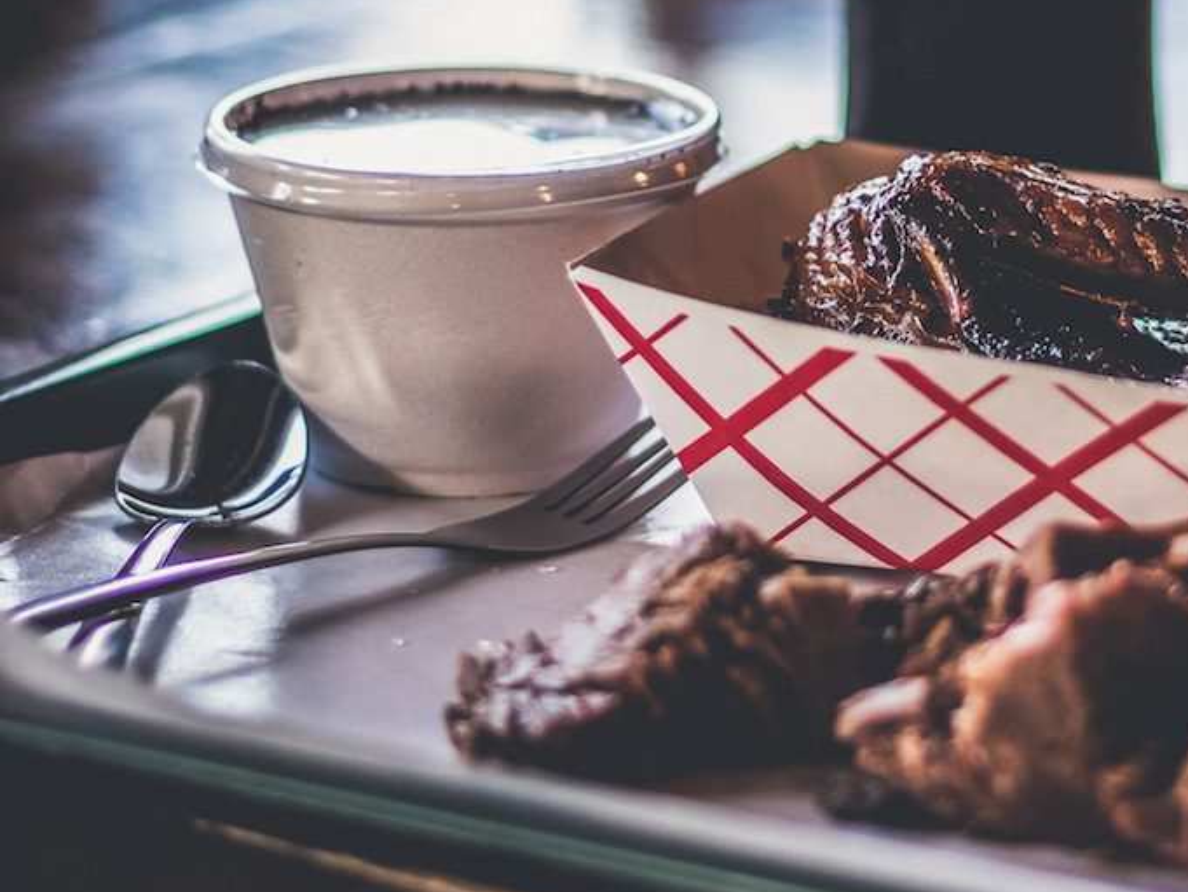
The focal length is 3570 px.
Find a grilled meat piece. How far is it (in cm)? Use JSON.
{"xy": [1038, 267], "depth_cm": 58.3}
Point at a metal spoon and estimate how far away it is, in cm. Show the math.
Position in the image: (201, 473)
Opposite edges: (79, 658), (274, 372)
Span in pixels = sqrt((274 - 79)^2 + (658 - 372)^2) = 346 px
Physical span ≈ 6.1 cm
Distance = focal length * physical span / span in pixels = 3570 * 6.1 / 346 = 62.9 cm
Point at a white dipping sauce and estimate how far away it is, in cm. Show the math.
Position in the image: (456, 131)
Opposite edges: (246, 138), (672, 124)
Span in pixels = sqrt((672 - 246)^2 + (138 - 124)^2) = 426 px
Physical span ≈ 7.8 cm
Distance = focal length * physical span / span in pixels = 3570 * 7.8 / 426 = 65.4 cm
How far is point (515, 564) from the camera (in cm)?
59.8
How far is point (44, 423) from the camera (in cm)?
63.3
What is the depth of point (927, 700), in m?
0.500
